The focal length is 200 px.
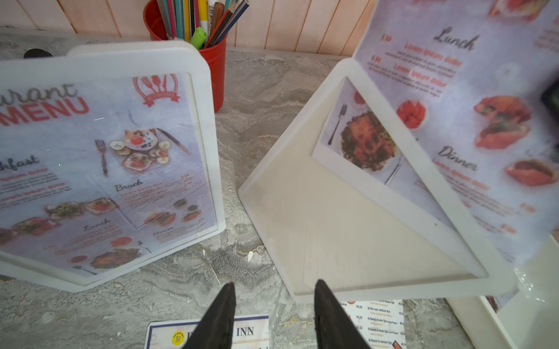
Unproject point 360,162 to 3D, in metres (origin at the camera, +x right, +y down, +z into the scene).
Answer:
(0.063, -0.011, 0.143)

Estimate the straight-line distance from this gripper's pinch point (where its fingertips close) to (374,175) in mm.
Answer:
98

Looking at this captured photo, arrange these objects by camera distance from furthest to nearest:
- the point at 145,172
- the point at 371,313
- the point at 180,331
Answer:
the point at 371,313
the point at 180,331
the point at 145,172

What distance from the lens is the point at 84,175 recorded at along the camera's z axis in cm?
11.8

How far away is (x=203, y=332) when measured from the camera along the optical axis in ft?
0.213

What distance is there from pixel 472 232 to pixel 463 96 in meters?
0.069

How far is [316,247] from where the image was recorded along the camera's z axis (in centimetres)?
20.5

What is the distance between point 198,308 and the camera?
9.30 inches

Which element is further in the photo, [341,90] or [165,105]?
[341,90]

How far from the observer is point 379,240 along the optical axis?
0.151 m

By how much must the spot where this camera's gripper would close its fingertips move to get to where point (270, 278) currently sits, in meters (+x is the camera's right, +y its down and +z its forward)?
(-0.005, 0.078, 0.174)

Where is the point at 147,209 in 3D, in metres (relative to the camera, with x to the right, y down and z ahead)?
(-0.108, 0.025, 0.166)

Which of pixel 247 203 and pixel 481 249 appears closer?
pixel 481 249

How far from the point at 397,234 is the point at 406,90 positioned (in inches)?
3.54

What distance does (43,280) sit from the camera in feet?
0.555

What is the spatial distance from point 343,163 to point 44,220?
20.9 cm

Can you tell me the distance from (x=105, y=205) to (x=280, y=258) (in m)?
0.192

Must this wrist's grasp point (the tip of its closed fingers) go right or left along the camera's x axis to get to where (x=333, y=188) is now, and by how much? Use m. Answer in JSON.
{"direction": "right", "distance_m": 0.050}

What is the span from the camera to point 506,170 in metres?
0.094

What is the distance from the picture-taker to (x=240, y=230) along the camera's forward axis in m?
0.279

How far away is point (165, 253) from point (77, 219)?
0.114m

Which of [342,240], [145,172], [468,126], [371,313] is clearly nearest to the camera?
[468,126]

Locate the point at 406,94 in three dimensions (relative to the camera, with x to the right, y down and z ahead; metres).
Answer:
(0.076, -0.046, 0.113)

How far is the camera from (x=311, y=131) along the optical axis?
6.59 inches

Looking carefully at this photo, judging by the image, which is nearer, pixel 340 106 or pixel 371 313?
pixel 340 106

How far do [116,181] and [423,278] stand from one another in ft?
0.719

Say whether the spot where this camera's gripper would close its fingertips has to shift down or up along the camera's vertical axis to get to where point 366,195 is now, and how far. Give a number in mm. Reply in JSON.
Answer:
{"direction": "up", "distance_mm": 38}
